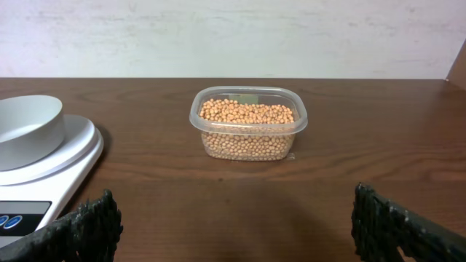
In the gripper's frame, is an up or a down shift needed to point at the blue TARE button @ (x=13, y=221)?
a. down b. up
a
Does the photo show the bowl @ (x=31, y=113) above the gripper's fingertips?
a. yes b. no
a
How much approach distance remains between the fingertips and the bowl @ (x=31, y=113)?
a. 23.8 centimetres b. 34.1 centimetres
a
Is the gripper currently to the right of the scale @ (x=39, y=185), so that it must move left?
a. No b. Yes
b
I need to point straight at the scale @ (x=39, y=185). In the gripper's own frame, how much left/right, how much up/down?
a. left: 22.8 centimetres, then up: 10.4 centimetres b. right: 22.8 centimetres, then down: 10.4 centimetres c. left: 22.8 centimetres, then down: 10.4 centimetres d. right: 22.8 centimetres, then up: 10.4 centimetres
c
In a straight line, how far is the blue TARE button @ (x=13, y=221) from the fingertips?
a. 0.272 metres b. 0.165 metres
a
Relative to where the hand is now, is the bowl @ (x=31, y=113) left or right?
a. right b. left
b
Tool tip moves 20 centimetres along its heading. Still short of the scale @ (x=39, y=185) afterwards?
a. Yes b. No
b
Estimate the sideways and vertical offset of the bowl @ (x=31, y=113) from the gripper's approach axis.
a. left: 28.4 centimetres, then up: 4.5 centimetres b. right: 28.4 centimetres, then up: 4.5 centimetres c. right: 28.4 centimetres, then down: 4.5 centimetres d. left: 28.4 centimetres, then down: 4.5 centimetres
d
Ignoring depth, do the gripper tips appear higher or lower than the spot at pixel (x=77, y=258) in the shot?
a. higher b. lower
a
